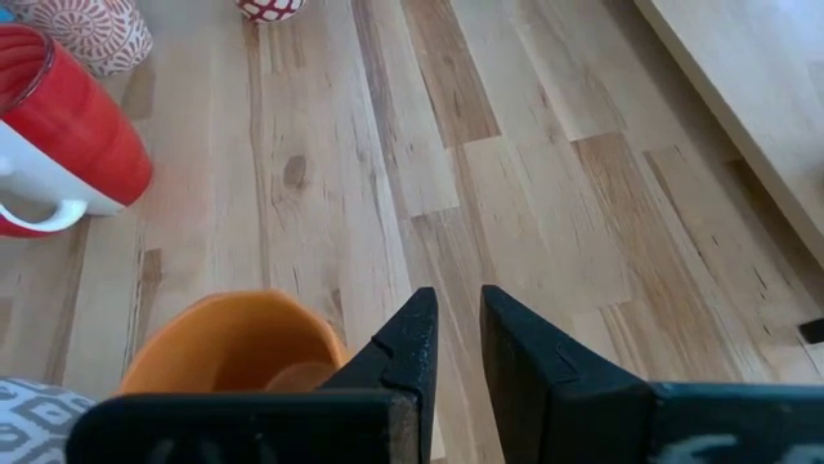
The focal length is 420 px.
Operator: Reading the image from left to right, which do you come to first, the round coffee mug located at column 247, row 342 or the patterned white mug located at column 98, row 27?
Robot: the patterned white mug
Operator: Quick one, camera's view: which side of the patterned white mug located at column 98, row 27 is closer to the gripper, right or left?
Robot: right
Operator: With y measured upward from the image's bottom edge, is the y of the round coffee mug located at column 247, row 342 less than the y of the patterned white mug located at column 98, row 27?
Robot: yes
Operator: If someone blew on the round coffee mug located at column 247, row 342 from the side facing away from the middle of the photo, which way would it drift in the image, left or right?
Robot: right
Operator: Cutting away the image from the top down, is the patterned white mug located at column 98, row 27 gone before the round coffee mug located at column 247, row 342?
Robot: yes
